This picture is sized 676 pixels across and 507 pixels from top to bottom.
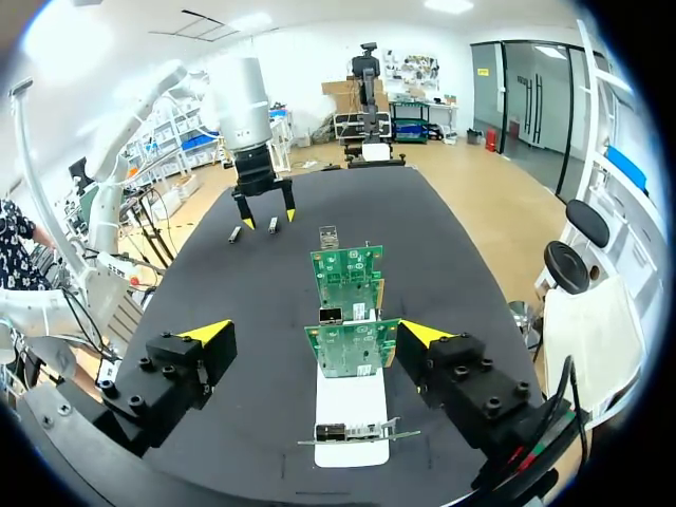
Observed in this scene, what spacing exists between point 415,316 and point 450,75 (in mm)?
4799

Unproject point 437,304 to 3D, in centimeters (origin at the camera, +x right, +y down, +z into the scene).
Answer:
(16.9, 8.6, 29.4)

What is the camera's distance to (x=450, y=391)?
0.174 ft

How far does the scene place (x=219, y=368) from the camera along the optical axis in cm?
8.3

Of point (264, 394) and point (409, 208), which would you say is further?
point (409, 208)

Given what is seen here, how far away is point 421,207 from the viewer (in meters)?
0.491

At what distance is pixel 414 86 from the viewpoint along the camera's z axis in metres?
3.053

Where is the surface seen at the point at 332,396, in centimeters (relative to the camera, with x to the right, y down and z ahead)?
(0.9, 17.1, 21.4)

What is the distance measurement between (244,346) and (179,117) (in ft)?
16.445

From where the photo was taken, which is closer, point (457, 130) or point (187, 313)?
point (187, 313)

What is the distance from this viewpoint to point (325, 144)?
362.6 cm

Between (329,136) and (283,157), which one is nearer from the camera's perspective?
(283,157)

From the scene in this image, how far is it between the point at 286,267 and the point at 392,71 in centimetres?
423.2

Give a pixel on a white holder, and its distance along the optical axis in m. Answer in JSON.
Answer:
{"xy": [351, 413], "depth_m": 0.194}

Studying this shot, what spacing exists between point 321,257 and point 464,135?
16.582ft

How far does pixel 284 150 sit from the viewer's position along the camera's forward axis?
8.246 ft

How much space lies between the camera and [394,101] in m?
3.034

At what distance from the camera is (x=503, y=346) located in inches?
8.28
